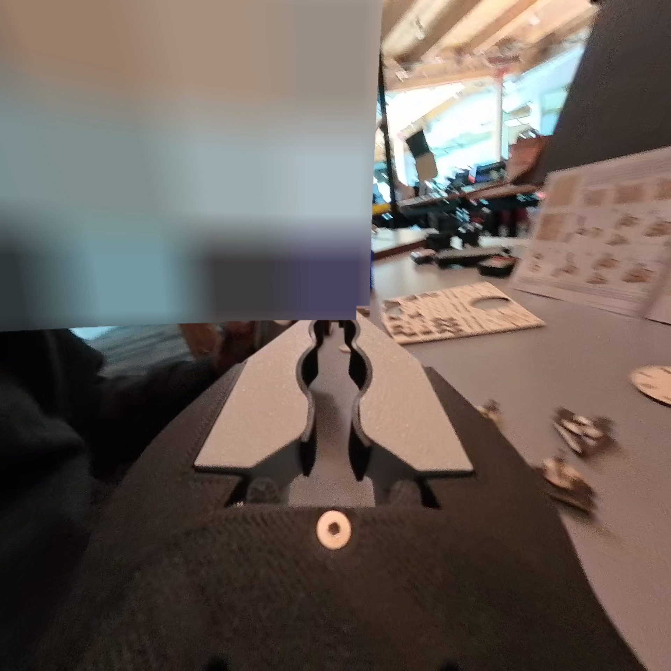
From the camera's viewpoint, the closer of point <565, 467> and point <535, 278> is point <565, 467>.
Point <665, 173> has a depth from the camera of 289mm.
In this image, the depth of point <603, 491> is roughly 159mm.
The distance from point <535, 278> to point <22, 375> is 583mm.
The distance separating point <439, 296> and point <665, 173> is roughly 271mm.
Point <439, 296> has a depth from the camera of 484mm.
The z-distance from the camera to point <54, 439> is 199mm.
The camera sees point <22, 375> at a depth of 210mm.
